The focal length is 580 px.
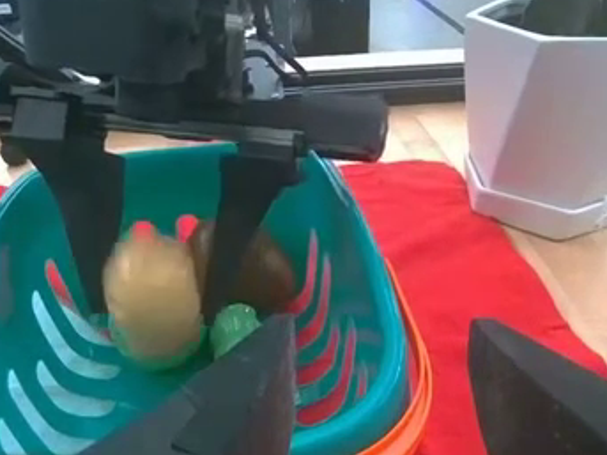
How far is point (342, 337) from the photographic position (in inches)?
10.81

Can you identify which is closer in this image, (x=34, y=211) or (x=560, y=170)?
(x=34, y=211)

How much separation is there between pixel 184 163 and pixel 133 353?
119 mm

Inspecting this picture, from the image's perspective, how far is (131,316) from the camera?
0.843 ft

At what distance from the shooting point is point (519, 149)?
15.27 inches

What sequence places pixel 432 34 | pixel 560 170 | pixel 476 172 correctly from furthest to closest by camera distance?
pixel 432 34 > pixel 476 172 > pixel 560 170

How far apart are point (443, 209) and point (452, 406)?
19.0 cm

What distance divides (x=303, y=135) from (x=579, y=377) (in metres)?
0.162

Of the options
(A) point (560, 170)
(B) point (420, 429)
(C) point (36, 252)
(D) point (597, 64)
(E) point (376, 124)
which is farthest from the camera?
(A) point (560, 170)

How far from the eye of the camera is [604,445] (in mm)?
63

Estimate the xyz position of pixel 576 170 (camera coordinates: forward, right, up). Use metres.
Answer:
(0.384, 0.184, 0.038)

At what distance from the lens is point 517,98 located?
36.8 cm

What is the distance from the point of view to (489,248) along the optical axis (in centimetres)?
39.5

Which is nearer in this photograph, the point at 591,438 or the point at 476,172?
the point at 591,438

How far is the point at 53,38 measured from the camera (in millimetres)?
183

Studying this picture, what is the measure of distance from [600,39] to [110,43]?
28.3 cm

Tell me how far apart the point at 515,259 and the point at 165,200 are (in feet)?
0.761

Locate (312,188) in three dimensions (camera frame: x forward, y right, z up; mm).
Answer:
(316, 5, 21)

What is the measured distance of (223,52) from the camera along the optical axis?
0.211m

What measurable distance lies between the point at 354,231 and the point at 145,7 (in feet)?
0.384

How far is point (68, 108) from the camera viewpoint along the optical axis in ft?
0.770

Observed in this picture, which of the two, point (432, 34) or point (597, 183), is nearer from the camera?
point (597, 183)

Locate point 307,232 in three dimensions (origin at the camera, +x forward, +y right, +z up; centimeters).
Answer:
(33.0, 0.2, -0.3)
